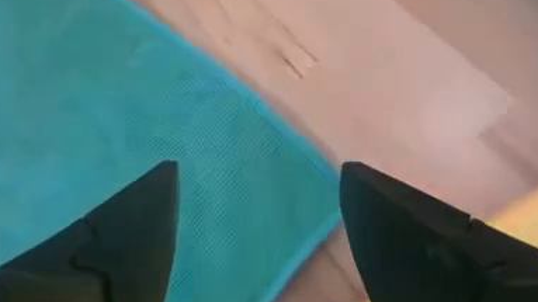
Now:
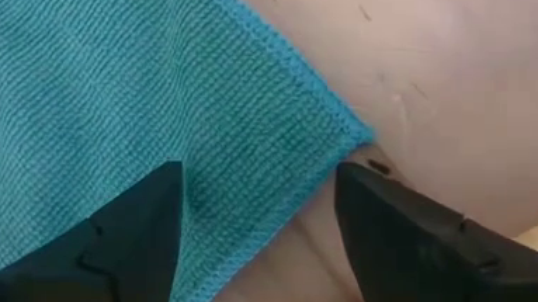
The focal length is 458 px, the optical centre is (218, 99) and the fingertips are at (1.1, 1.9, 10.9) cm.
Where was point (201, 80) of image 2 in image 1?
[267, 169]
